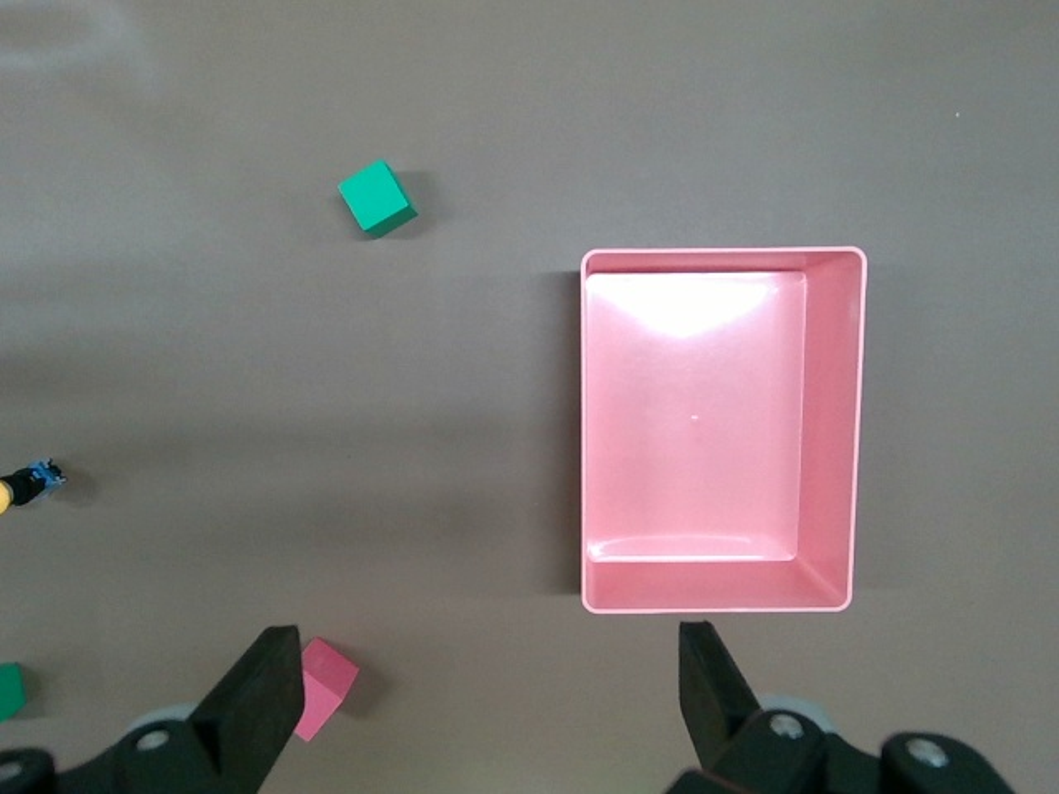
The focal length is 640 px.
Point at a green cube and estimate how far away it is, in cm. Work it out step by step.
Pixel: (376, 199)
Opposite edges: (352, 214), (401, 186)
Size in the image = √((401 − 352)² + (214 − 186)²) = 56 px
Actual size ≈ 5.2 cm
Depth = focal length × actual size ÷ size in the image = 640 × 5.2 ÷ 56 = 59.4 cm
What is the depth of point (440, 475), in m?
0.67
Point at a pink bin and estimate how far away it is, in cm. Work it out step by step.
Pixel: (722, 354)
Opposite edges: (583, 430), (857, 430)
Size in the image = 857 − 583 = 274 px
Actual size ≈ 25.3 cm
Depth = focal length × actual size ÷ size in the image = 640 × 25.3 ÷ 274 = 59.1 cm
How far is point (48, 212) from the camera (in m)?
0.64
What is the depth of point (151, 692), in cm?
70.3
